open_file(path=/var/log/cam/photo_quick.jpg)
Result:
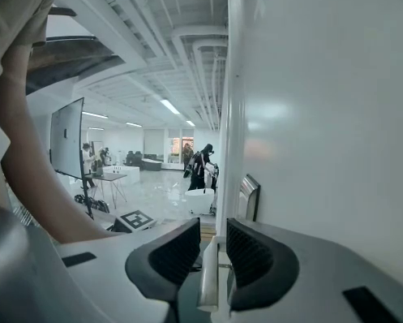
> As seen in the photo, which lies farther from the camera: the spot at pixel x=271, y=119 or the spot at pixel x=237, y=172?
spot at pixel x=237, y=172
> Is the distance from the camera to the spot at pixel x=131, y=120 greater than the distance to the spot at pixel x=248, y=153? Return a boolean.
True
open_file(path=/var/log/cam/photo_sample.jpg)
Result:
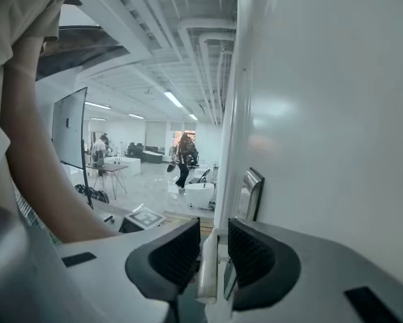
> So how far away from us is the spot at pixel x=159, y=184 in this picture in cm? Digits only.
391.5
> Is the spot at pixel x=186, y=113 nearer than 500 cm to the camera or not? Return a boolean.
True
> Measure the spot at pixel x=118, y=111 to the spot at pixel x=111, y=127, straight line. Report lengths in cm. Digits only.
88.5
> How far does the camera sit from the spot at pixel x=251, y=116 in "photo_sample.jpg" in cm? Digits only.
23.5
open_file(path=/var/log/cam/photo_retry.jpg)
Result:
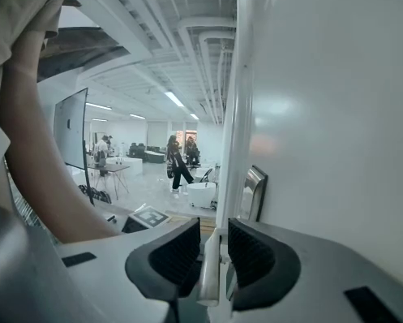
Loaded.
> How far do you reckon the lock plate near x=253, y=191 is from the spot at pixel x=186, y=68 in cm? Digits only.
259.2
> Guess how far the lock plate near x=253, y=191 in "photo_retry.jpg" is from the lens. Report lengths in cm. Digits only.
17.0
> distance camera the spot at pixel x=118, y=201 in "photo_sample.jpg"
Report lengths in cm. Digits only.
253.7
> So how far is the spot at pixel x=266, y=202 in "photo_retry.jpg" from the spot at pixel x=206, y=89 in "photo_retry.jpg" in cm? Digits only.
267.2
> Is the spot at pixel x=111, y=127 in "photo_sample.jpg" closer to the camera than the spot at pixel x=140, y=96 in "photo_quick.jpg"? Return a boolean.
False
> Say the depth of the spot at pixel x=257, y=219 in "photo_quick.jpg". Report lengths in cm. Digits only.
15.0
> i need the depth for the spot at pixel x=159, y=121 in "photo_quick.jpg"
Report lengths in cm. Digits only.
394.7
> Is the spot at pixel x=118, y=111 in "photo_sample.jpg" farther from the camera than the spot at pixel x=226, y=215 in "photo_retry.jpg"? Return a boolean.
True
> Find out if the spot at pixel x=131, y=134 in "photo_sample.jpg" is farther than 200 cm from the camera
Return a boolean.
True
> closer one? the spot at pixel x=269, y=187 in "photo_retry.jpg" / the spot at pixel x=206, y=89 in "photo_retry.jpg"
spot at pixel x=269, y=187 in "photo_retry.jpg"
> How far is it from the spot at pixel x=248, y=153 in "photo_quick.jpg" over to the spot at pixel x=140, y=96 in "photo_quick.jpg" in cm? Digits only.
345.8
